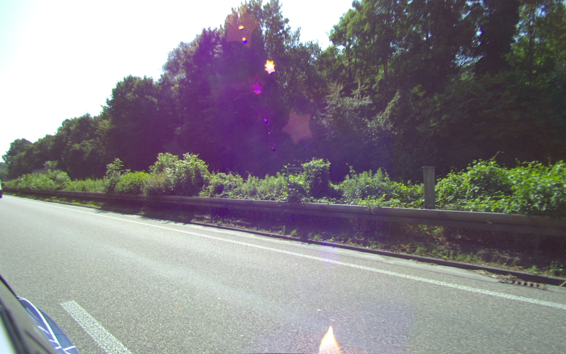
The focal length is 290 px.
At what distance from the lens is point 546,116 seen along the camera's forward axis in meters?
17.2

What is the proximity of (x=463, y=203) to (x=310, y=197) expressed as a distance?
11.5ft

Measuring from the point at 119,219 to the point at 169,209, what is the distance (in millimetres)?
1980

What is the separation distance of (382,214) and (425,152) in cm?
1665

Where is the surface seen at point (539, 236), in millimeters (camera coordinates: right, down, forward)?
(4270, 960, 4808)

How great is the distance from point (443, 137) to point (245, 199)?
1761cm

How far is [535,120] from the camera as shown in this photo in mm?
17051

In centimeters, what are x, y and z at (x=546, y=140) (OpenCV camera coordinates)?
(1558, -199, 1709)

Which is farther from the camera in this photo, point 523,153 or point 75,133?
point 75,133

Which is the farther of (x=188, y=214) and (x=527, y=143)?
(x=527, y=143)

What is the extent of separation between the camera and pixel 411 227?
20.8ft

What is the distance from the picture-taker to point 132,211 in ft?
44.7

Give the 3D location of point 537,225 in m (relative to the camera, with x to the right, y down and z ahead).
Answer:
(4.10, 0.76, 4.66)

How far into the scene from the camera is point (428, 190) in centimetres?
757

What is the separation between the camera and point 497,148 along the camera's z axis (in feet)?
61.2

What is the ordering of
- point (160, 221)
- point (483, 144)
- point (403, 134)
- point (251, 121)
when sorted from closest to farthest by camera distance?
point (160, 221) < point (483, 144) < point (403, 134) < point (251, 121)

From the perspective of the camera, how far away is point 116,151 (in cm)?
5514

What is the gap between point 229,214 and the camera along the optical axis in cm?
992

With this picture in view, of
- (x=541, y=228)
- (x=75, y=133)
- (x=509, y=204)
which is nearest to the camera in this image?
(x=541, y=228)

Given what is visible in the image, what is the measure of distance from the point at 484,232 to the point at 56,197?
3097cm

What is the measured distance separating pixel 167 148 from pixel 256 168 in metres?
20.8

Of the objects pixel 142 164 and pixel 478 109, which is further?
pixel 142 164

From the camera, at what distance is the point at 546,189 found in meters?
4.61
